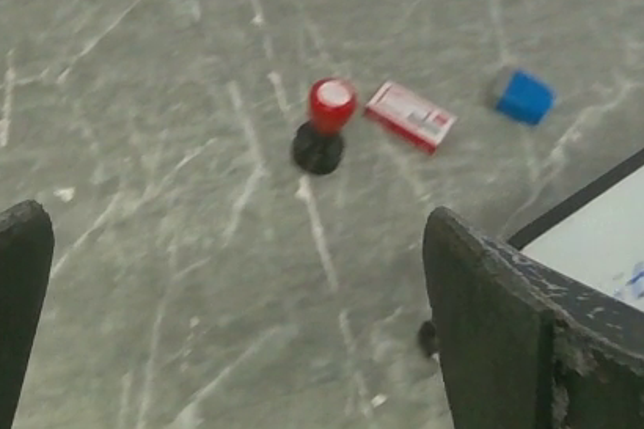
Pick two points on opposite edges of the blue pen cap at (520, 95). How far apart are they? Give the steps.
Actual span ~ 5.1 cm
Opposite edges: (495, 83), (549, 110)
Span in the image = sqrt((549 - 495)**2 + (110 - 83)**2) = 60 px
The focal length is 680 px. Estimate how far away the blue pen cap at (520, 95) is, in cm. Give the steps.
Distance from the camera = focal length * actual span / span in the image = 680 * 5.1 / 60 = 57.8 cm
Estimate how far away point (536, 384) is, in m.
0.088
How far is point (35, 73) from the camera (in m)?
0.561
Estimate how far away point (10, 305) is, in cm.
12.3
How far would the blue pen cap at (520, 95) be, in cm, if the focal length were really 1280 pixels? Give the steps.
Distance from the camera = focal length * actual span / span in the image = 1280 * 5.1 / 60 = 108.8 cm
